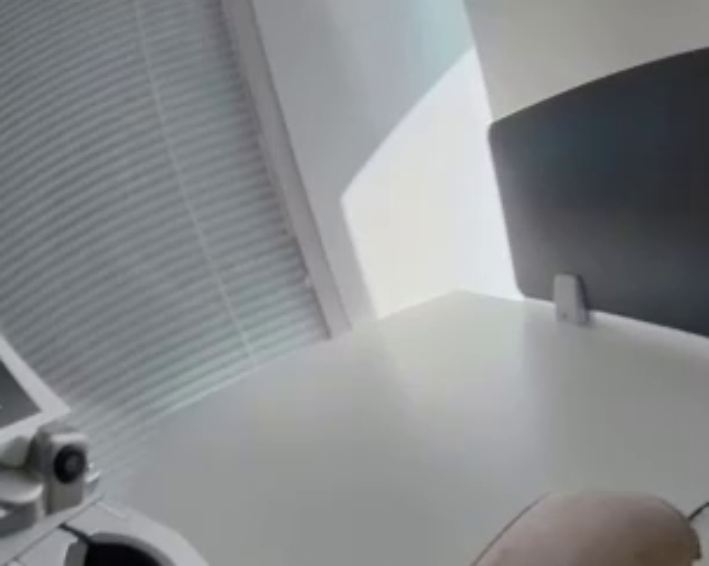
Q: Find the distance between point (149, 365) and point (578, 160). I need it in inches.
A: 28.6
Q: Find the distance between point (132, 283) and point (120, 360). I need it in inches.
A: 5.6
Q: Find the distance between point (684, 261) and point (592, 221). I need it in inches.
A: 4.2
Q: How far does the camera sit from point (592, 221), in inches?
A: 12.8
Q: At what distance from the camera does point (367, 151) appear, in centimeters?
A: 69.3
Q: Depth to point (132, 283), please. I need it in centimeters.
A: 61.7
